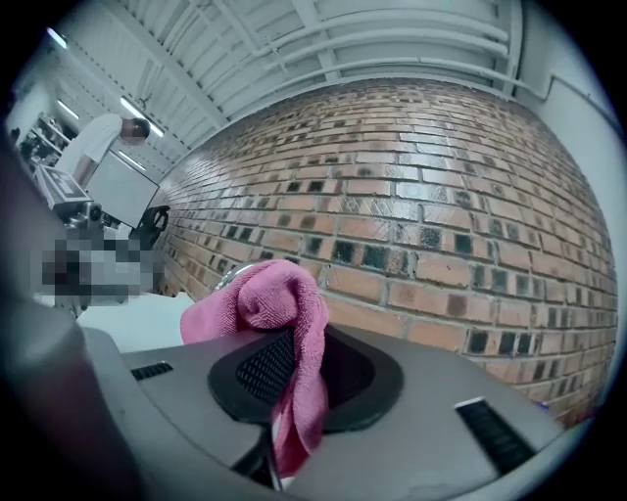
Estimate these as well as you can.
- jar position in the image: Not in frame
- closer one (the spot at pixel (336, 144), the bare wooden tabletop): No bare wooden tabletop visible
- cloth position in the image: (280, 313)
